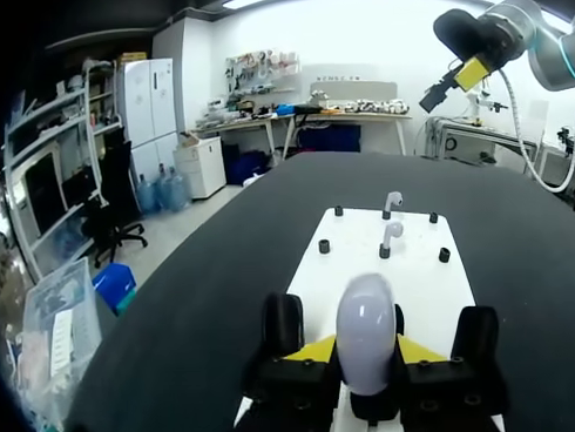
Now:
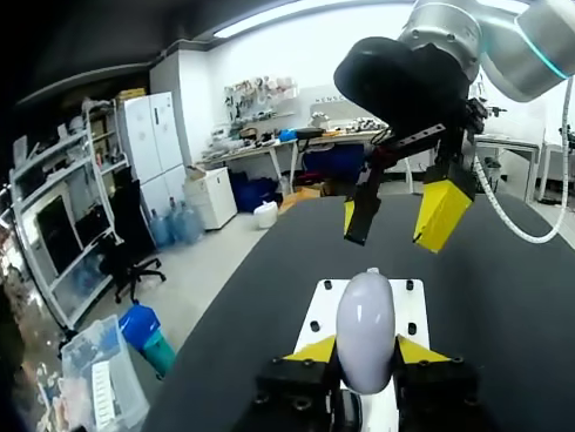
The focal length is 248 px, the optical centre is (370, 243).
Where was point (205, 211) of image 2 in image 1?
[194, 180]
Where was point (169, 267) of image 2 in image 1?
[152, 233]
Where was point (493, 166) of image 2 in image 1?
[488, 161]
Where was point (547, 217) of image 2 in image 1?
hidden
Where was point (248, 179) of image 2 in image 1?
[240, 151]
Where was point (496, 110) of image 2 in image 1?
[498, 106]
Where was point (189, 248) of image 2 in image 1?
[174, 216]
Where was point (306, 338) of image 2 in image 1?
[311, 261]
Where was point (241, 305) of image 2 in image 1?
[229, 232]
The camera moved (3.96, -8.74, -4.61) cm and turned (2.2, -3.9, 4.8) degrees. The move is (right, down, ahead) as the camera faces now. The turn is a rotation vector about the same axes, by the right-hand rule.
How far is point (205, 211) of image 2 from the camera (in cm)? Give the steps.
Match in image 1: (194, 180)
Lens distortion: too large to triangulate
Depth ~ 226.6 cm
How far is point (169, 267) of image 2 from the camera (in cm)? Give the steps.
Match in image 1: (152, 233)
Lens distortion: too large to triangulate
Depth ~ 185.7 cm
